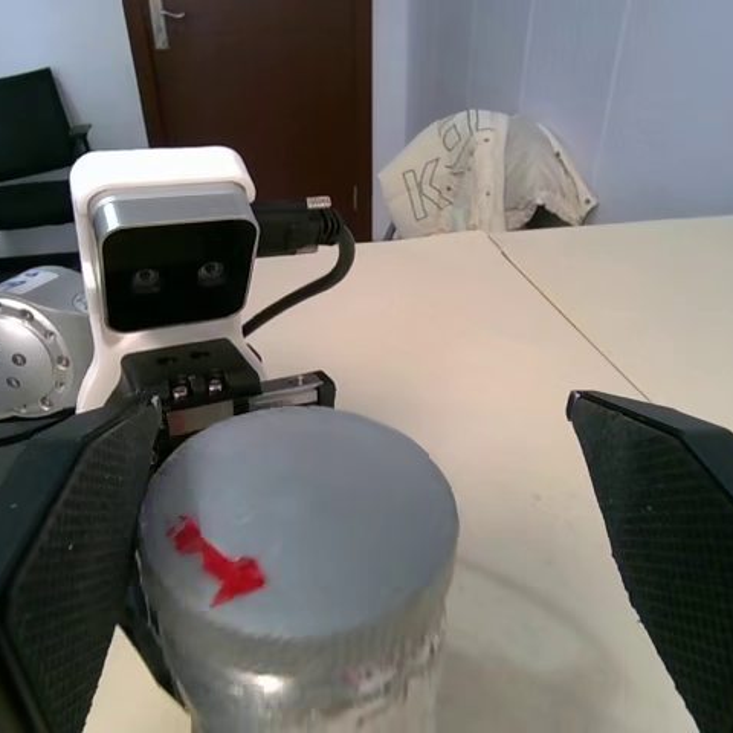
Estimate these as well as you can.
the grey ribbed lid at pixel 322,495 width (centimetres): 4.8
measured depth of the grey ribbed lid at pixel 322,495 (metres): 0.092
